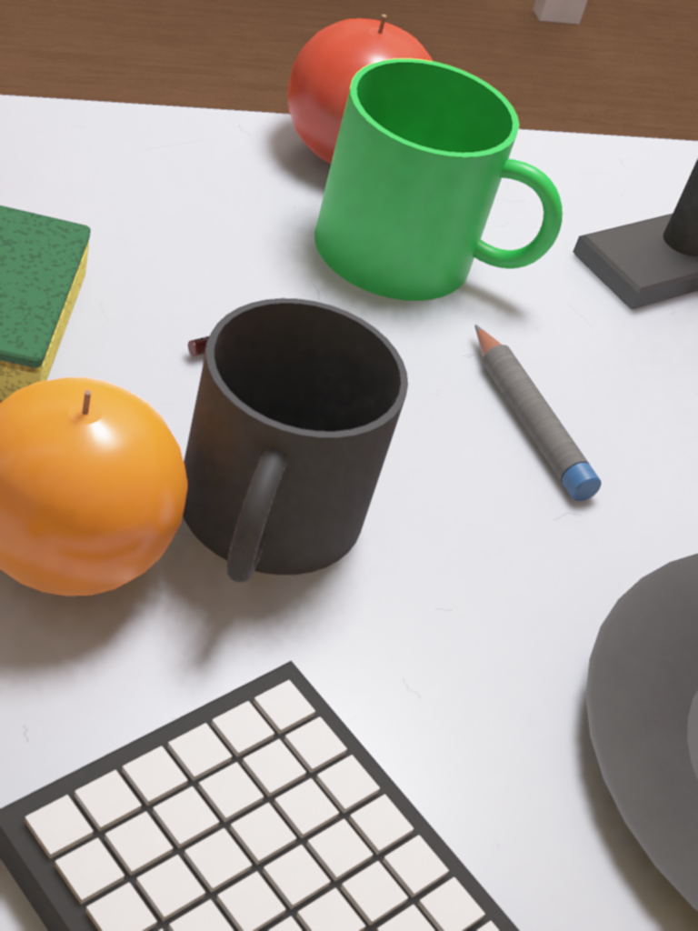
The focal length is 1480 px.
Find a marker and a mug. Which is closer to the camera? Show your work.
Marker: pixel (538, 418), depth ≈ 69.2 cm
Mug: pixel (304, 469), depth ≈ 56.4 cm
Depths: 56.4 < 69.2
Closer: mug
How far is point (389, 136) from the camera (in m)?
0.695
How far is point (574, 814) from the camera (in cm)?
55.6
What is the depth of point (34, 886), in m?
0.475
